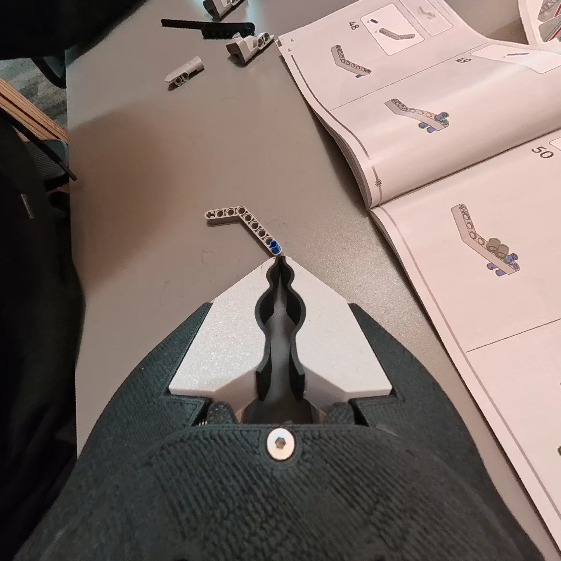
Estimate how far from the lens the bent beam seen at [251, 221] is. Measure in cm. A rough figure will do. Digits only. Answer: 16
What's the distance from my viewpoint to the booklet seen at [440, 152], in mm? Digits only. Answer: 133
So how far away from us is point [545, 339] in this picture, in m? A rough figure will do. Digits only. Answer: 0.12
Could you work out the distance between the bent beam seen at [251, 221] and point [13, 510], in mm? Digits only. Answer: 249
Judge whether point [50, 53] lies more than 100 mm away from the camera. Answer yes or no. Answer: Yes
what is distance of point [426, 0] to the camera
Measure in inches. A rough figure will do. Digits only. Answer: 8
